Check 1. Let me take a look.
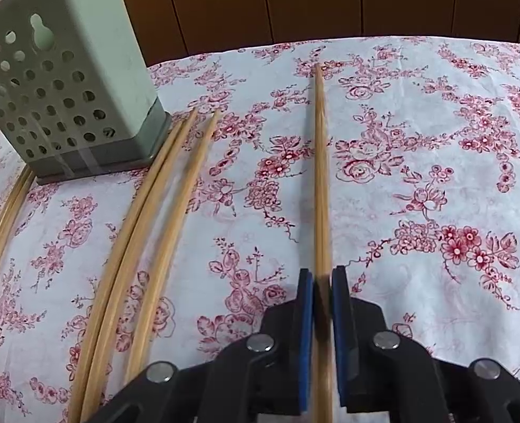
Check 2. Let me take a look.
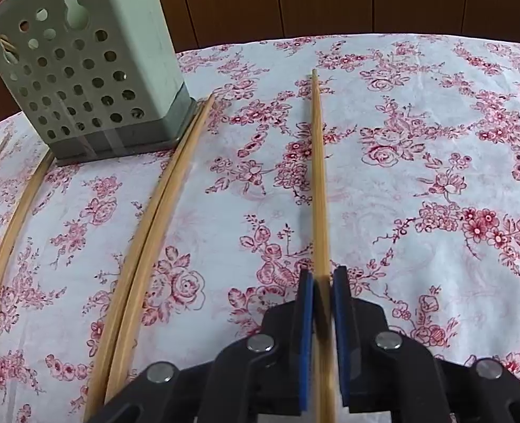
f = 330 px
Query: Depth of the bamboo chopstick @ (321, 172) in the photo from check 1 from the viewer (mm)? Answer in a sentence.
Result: From the lens, the bamboo chopstick @ (321, 172) in the photo from check 1 is about 165mm away.
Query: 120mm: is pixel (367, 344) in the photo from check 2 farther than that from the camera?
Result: no
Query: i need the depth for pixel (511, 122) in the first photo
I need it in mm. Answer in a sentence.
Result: Pixel (511, 122) in the first photo lies at roughly 162mm from the camera.
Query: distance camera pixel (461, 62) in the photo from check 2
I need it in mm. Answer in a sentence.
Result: The z-distance from the camera to pixel (461, 62) in the photo from check 2 is 218mm.
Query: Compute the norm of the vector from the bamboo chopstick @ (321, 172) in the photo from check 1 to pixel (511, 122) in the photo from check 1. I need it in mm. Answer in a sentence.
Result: The bamboo chopstick @ (321, 172) in the photo from check 1 and pixel (511, 122) in the photo from check 1 sit about 138mm from each other.
